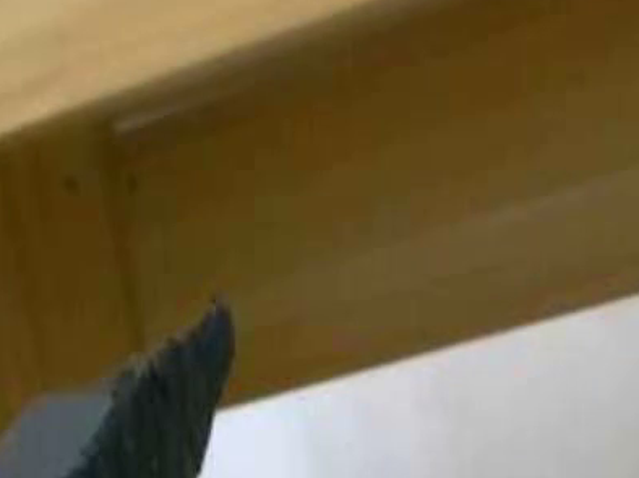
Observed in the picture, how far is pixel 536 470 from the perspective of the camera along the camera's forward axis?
85.0 centimetres

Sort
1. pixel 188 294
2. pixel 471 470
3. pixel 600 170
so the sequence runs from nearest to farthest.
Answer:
pixel 600 170 < pixel 188 294 < pixel 471 470

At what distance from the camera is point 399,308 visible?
24.44 inches

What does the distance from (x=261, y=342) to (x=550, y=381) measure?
350 mm

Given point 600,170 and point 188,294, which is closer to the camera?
point 600,170

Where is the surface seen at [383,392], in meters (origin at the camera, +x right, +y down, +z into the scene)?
(0.074, 0.133, 0.904)

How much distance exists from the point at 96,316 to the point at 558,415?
1.590ft

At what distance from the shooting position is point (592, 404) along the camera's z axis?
82.5 cm

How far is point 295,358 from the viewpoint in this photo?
0.659 metres

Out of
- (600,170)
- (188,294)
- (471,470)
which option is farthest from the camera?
(471,470)

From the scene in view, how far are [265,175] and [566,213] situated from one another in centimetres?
23.9

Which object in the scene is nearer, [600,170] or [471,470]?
[600,170]

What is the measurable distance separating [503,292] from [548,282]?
0.116ft

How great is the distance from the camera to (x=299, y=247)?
25.35 inches

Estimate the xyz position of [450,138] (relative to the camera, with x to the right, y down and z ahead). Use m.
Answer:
(0.099, -0.057, 0.594)

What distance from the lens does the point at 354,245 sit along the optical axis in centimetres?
62.8

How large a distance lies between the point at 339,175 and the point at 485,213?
0.117 m

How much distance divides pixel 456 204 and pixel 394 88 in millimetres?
81

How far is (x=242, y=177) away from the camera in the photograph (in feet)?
2.158

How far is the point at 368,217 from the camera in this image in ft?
2.040

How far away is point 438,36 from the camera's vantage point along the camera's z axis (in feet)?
1.939

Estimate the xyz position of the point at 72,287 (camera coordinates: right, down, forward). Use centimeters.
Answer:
(-17.1, 2.8, 60.9)
